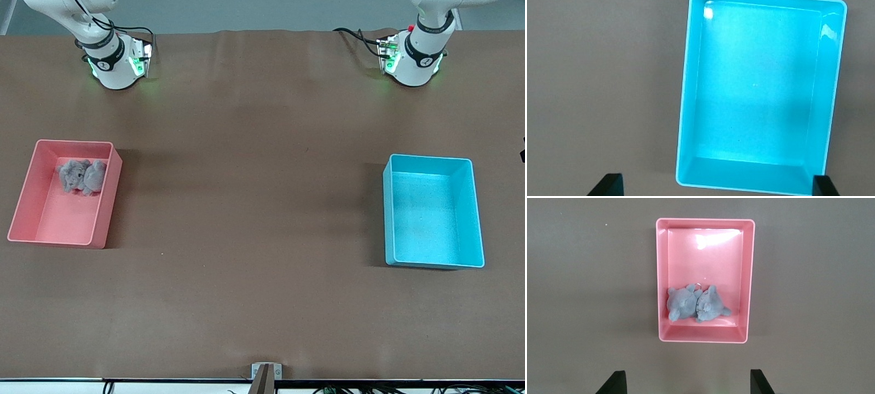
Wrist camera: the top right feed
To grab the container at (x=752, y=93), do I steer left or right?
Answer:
right
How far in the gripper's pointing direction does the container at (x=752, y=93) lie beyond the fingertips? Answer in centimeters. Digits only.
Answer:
44.2
